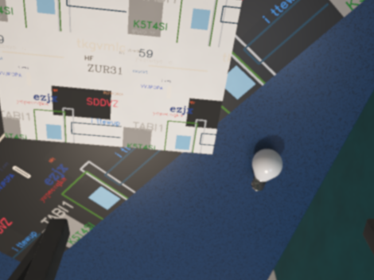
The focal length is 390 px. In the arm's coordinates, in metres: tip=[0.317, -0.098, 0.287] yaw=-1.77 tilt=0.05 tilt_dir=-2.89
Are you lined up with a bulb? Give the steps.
Bulb: pixel (265, 168)
Going straight down, the gripper lands at: (189, 9)
Offset right in the image ≈ 0.074 m
Offset up in the image ≈ -0.149 m
Image right, in the arm's axes = (cos(yaw), sin(yaw)) = (cos(-1.77), sin(-1.77)) = (-0.198, -0.980)
Image up, in the arm's axes = (-sin(yaw), cos(yaw)) = (0.980, -0.198)
Move = offset right × image right + offset up × image up = 0.074 × (-0.198, -0.980) + (-0.149) × (0.980, -0.198) = (-0.161, -0.043) m
Goal = tip + move = (0.317, -0.098) + (-0.161, -0.043) = (0.156, -0.141) m
Length of the move = √((-0.161)² + (-0.043)²) = 0.167 m
Lined up (within 0.02 m)? 0.167 ≥ 0.02, so no
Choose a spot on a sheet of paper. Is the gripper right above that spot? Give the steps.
Sheet of paper: pixel (113, 24)
Going straight down, the gripper lands at: (189, 9)
Offset right in the image ≈ -0.065 m
Offset up in the image ≈ -0.013 m
Image right, in the arm's axes = (cos(yaw), sin(yaw)) = (cos(-1.77), sin(-1.77)) = (-0.198, -0.980)
Image up, in the arm's axes = (-sin(yaw), cos(yaw)) = (0.980, -0.198)
Move = offset right × image right + offset up × image up = -0.065 × (-0.198, -0.980) + (-0.013) × (0.980, -0.198) = (0.000, 0.066) m
Goal = tip + move = (0.317, -0.098) + (0.000, 0.066) = (0.317, -0.032) m
Length of the move = √(0.000² + 0.066²) = 0.066 m
Lined up (within 0.02 m)? 0.066 ≥ 0.02, so no
